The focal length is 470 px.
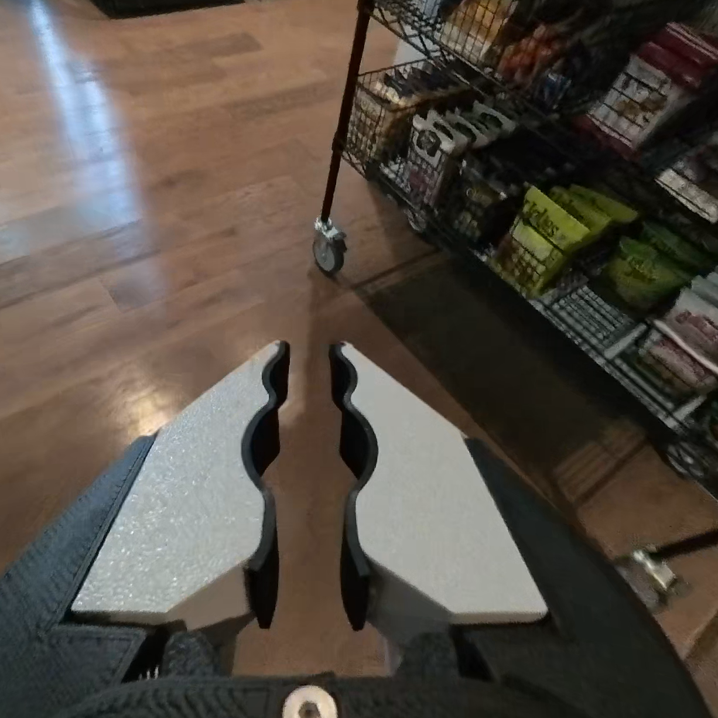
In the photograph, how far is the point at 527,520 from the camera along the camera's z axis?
0.258ft

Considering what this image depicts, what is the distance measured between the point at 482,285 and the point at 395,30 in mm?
882

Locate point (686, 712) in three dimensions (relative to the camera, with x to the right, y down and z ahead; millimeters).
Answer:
(37, 41, 56)

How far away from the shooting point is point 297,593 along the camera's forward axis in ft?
3.24

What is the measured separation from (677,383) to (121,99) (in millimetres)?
2093

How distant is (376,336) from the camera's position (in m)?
1.46

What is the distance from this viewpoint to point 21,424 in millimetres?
1047

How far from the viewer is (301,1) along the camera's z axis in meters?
2.71

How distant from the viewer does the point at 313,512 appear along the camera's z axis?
1.10m

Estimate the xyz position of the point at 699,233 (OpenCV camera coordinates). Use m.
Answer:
(0.488, -0.176, 0.760)

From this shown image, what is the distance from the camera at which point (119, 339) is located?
48.96 inches

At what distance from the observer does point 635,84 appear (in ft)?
2.68

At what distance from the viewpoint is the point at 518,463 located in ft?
4.31

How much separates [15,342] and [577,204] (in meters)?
1.36

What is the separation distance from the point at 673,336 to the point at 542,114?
428mm

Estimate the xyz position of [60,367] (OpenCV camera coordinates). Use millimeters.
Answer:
(-782, 26, 1154)
